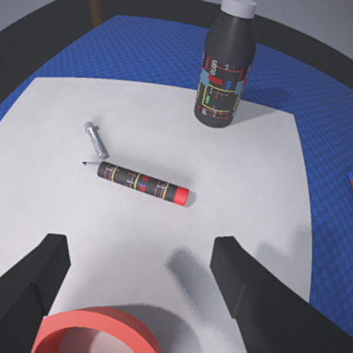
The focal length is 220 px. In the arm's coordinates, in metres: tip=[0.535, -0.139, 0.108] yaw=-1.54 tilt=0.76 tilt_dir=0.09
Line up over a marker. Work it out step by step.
Marker: pixel (139, 182)
Spot straight below the gripper: (146, 271)
Offset right in the image ≈ -0.006 m
Offset up in the image ≈ 0.076 m
Image right, in the arm's axes = (cos(yaw), sin(yaw)) = (cos(-1.54), sin(-1.54)) = (0.031, -1.000)
Image up, in the arm's axes = (-sin(yaw), cos(yaw)) = (1.000, 0.031)
Move = offset right × image right + offset up × image up = -0.006 × (0.031, -1.000) + 0.076 × (1.000, 0.031) = (0.076, 0.008) m
Goal = tip + move = (0.535, -0.139) + (0.076, 0.008) = (0.611, -0.131) m
Length of the move = √(0.076² + 0.008²) = 0.076 m
Lined up already (within 0.02 m)? 0.076 ≥ 0.02, so no
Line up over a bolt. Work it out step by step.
Bolt: pixel (94, 139)
Spot straight below the gripper: (146, 271)
Offset right in the image ≈ -0.057 m
Offset up in the image ≈ 0.132 m
Image right, in the arm's axes = (cos(yaw), sin(yaw)) = (cos(-1.54), sin(-1.54)) = (0.031, -1.000)
Image up, in the arm's axes = (-sin(yaw), cos(yaw)) = (1.000, 0.031)
Move = offset right × image right + offset up × image up = -0.057 × (0.031, -1.000) + 0.132 × (1.000, 0.031) = (0.130, 0.061) m
Goal = tip + move = (0.535, -0.139) + (0.130, 0.061) = (0.665, -0.078) m
Length of the move = √(0.130² + 0.061²) = 0.144 m
Lined up already (within 0.02 m)? 0.144 ≥ 0.02, so no
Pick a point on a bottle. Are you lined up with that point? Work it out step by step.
Bottle: pixel (226, 64)
Spot straight below the gripper: (146, 271)
Offset right in the image ≈ 0.073 m
Offset up in the image ≈ 0.156 m
Image right, in the arm's axes = (cos(yaw), sin(yaw)) = (cos(-1.54), sin(-1.54)) = (0.031, -1.000)
Image up, in the arm's axes = (-sin(yaw), cos(yaw)) = (1.000, 0.031)
Move = offset right × image right + offset up × image up = 0.073 × (0.031, -1.000) + 0.156 × (1.000, 0.031) = (0.158, -0.068) m
Goal = tip + move = (0.535, -0.139) + (0.158, -0.068) = (0.693, -0.207) m
Length of the move = √(0.158² + (-0.068)²) = 0.172 m
Lined up (within 0.02 m)? 0.172 ≥ 0.02, so no
